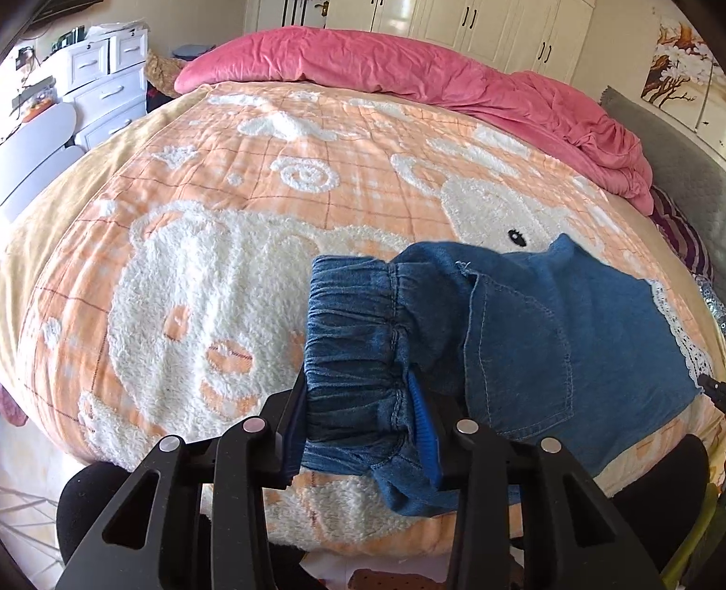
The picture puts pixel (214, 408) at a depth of 128mm.
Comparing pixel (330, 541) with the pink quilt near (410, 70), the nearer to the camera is pixel (330, 541).
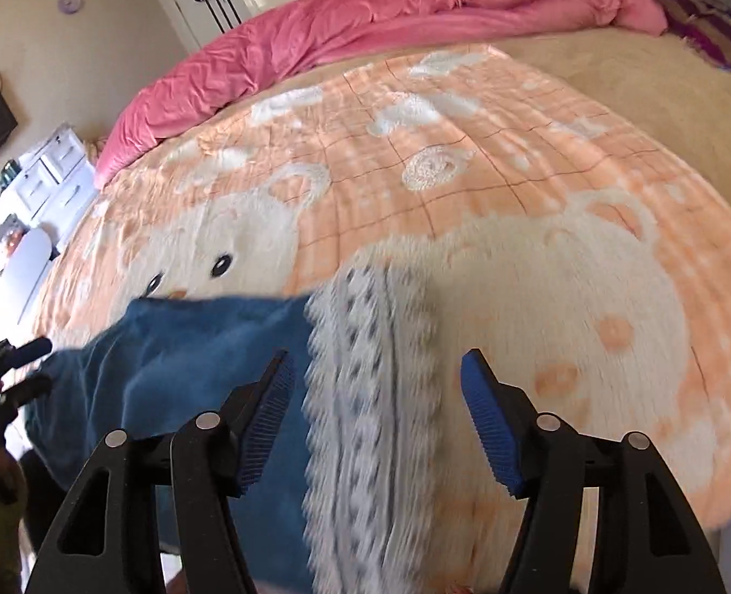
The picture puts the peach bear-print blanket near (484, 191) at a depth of 246mm.
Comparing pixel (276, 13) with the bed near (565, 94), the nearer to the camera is the bed near (565, 94).
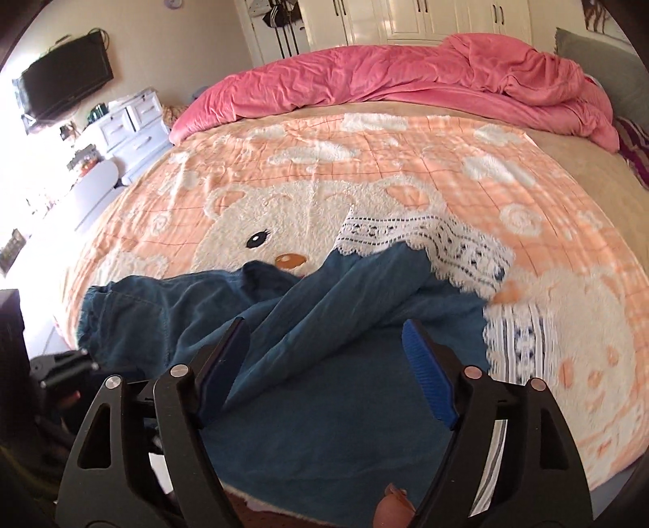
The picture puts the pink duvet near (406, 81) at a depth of 582mm.
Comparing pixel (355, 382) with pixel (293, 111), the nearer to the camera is pixel (355, 382).
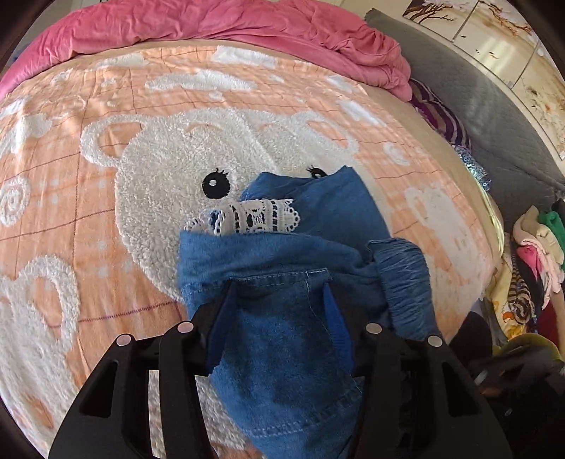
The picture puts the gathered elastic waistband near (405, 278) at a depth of 124mm.
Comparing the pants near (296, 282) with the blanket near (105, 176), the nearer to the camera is the pants.
